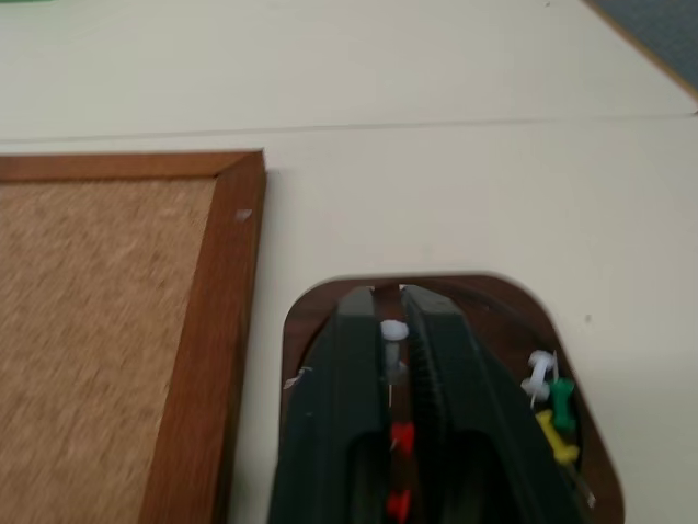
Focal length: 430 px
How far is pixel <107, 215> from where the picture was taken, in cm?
It's about 17.1 cm away.
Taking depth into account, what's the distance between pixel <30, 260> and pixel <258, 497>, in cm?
Looks like 11.9 cm.
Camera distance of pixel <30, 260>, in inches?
The camera is 6.1 in from pixel <30, 260>.
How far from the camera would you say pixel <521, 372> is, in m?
The camera is 0.138 m from pixel <521, 372>.
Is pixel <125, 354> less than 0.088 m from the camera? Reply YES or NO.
NO
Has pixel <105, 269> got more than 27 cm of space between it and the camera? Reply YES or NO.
NO
